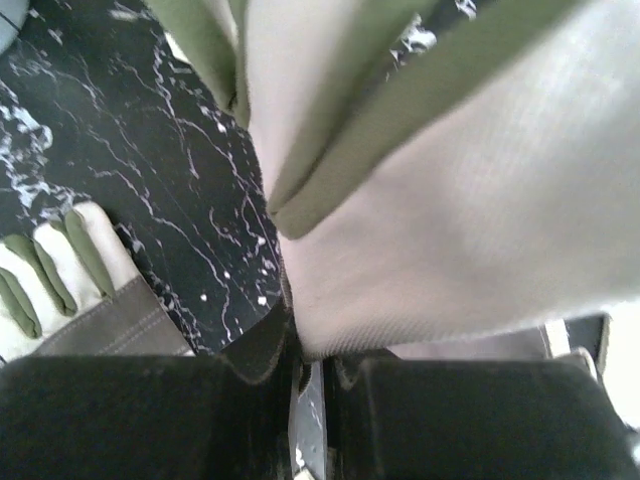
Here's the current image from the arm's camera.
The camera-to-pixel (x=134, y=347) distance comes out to thirty-one centimetres.
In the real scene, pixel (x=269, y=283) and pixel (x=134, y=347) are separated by twelve centimetres, point to point.
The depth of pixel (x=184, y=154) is thirty-four centimetres.
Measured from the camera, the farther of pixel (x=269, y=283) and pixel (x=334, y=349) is pixel (x=269, y=283).
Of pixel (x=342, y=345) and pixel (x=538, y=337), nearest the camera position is pixel (x=342, y=345).
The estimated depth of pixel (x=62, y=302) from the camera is thirty-two centimetres.
